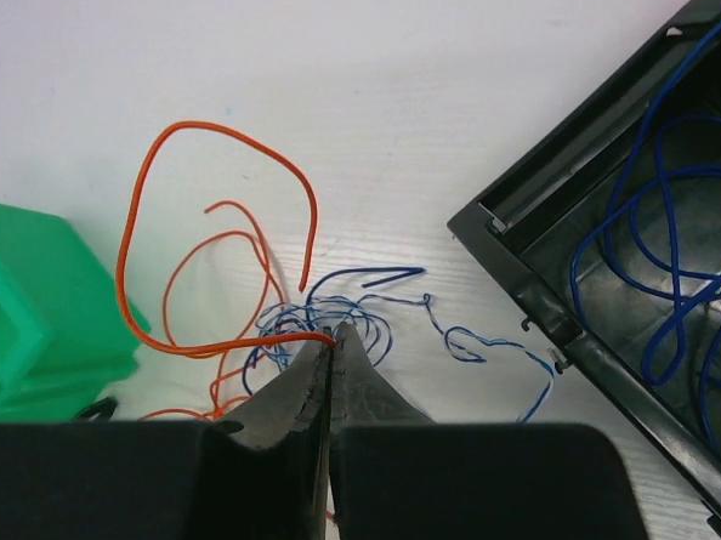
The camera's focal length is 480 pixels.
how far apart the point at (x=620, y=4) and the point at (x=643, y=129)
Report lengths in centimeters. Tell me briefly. Measured in 3D, the distance from the point at (x=620, y=4) to the point at (x=643, y=129) is 8.0 cm.
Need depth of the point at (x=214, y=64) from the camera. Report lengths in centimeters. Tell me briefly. Along the camera's viewing axis, the point at (x=214, y=64) is 27.2 cm out.
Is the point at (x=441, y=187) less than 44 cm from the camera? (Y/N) Y
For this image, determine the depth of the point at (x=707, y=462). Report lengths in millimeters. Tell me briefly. The point at (x=707, y=462) sits 125 mm from the camera.
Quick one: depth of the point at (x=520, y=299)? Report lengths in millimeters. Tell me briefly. Along the camera's viewing axis, the point at (x=520, y=299) is 145 mm out.
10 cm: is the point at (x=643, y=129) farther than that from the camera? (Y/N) Y
